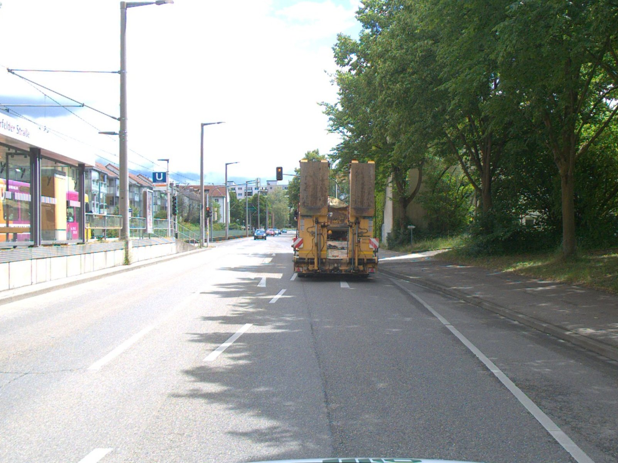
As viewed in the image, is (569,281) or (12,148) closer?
(12,148)

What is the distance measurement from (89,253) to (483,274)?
1211 centimetres

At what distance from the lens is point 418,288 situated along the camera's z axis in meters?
17.2

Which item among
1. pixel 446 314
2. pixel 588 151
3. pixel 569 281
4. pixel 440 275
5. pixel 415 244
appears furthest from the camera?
pixel 415 244

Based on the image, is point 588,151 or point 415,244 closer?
point 588,151

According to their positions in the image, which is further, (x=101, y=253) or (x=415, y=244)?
(x=415, y=244)

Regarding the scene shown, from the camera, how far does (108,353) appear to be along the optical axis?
7957 mm

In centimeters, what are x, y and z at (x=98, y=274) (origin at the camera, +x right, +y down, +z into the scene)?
(-646, 125, 1954)

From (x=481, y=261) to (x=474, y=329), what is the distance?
569 inches

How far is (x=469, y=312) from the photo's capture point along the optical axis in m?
12.1

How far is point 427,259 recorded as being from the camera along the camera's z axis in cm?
2878

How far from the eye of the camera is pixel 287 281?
18962 mm

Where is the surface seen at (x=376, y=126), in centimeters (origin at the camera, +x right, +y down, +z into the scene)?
(294, -439, 2719)

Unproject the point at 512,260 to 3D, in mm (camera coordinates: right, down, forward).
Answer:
(7527, 1019, 22697)

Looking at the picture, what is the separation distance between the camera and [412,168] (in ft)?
119

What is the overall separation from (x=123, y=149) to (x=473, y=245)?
14.6 m

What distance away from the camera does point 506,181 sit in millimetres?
28293

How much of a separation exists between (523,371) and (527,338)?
2.31m

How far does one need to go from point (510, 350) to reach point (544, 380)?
67.1 inches

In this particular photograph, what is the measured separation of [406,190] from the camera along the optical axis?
41.1 m

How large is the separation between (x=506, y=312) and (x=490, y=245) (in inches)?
573

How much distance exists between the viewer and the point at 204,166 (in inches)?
2017

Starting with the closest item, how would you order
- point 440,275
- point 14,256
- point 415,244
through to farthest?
point 14,256 → point 440,275 → point 415,244
